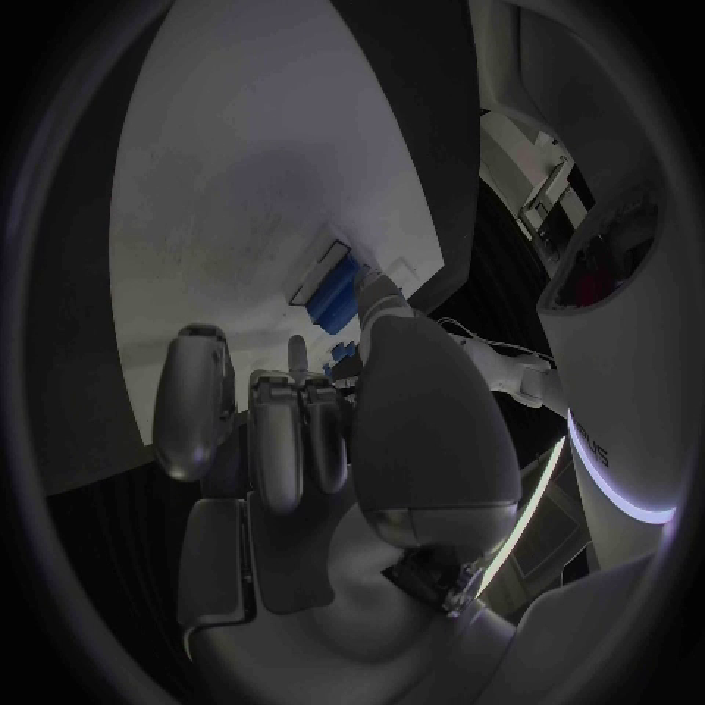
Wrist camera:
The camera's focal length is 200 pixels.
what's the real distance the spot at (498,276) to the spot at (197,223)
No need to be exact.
137 centimetres

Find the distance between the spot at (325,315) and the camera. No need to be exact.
18 centimetres

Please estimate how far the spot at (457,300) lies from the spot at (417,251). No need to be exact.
102 centimetres

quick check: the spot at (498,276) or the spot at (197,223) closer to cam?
The spot at (197,223)

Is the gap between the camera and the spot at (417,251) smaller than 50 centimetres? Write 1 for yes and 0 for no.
1

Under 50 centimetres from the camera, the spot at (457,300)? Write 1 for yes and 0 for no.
0

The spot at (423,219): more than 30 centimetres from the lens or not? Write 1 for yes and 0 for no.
0

